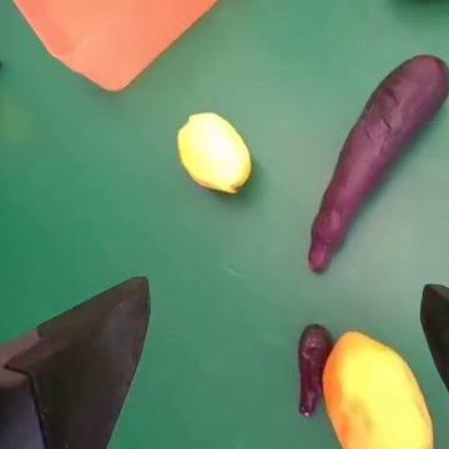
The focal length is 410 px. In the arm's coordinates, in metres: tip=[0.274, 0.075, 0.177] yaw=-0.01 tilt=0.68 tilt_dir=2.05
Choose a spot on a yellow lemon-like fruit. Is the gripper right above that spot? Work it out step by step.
Yellow lemon-like fruit: at (213, 149)
Going straight down, the gripper lands at: (363, 311)
Offset right in the picture ≈ -0.094 m
Offset up in the picture ≈ 0.114 m
Picture right, in the arm's axes = (cos(yaw), sin(yaw)) = (cos(-0.01), sin(-0.01)) = (1.000, -0.010)
Picture up, in the arm's axes = (-sin(yaw), cos(yaw)) = (0.010, 1.000)
Move = offset right × picture right + offset up × picture up = -0.094 × (1.000, -0.010) + 0.114 × (0.010, 1.000) = (-0.093, 0.115) m
New position = tip + move = (0.274, 0.075) + (-0.093, 0.115) = (0.181, 0.190) m
Length of the move = √((-0.093)² + 0.115²) = 0.148 m
Lined up (within 0.02 m)? 0.148 ≥ 0.02, so no
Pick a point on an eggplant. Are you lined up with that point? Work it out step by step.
Eggplant: at (409, 95)
Going straight down, the gripper lands at: (363, 311)
Offset right in the picture ≈ 0.041 m
Offset up in the picture ≈ 0.136 m
Picture right, in the arm's axes = (cos(yaw), sin(yaw)) = (cos(-0.01), sin(-0.01)) = (1.000, -0.010)
Picture up, in the arm's axes = (-sin(yaw), cos(yaw)) = (0.010, 1.000)
Move = offset right × picture right + offset up × picture up = 0.041 × (1.000, -0.010) + 0.136 × (0.010, 1.000) = (0.042, 0.136) m
New position = tip + move = (0.274, 0.075) + (0.042, 0.136) = (0.316, 0.211) m
Length of the move = √(0.042² + 0.136²) = 0.142 m
Lined up (within 0.02 m)? 0.142 ≥ 0.02, so no
